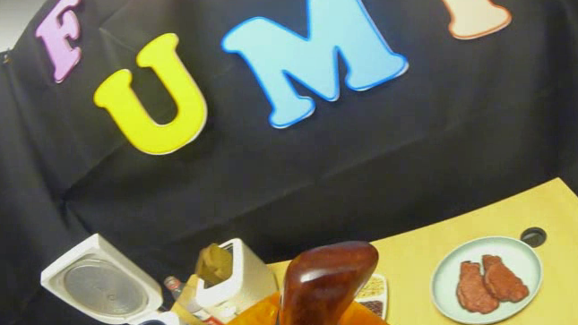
[INFO] distant one of the spoon at 323,292, the divided dish at 374,295: the divided dish
[INFO] direct distance the spoon at 323,292–the divided dish at 374,295: 0.504 m
[INFO] camera depth of the rice cooker at 125,319: 0.495 m
[INFO] the surface at 478,192 distance from lens: 0.616 m
[INFO] closer: the surface at 190,152 or the surface at 112,242: the surface at 190,152
[INFO] the surface at 301,128 camera range: 0.676 m
